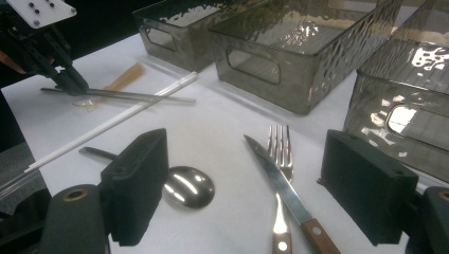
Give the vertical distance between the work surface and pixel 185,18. 1.3 inches
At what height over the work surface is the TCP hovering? 4.1 inches
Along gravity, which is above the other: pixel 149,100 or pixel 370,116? pixel 370,116
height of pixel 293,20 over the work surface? 0.8 inches
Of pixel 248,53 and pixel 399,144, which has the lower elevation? pixel 399,144
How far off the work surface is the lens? 7.3 inches
